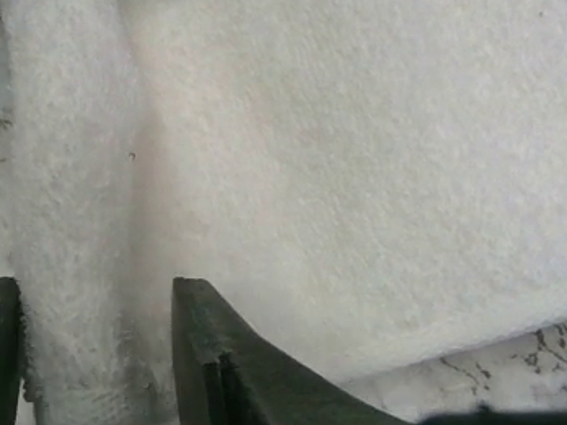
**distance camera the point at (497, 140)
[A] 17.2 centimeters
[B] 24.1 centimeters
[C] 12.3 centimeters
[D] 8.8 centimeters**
[A]

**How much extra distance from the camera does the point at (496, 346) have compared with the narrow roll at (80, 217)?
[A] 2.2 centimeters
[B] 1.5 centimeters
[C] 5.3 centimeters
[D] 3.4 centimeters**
[D]

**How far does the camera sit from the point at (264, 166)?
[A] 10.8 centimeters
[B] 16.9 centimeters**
[B]

